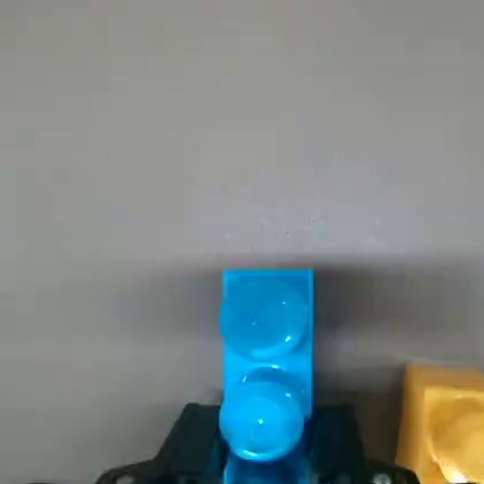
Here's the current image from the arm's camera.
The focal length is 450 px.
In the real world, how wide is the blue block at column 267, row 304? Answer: Approximately 1.1 inches
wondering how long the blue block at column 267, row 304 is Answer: Approximately 2.4 inches
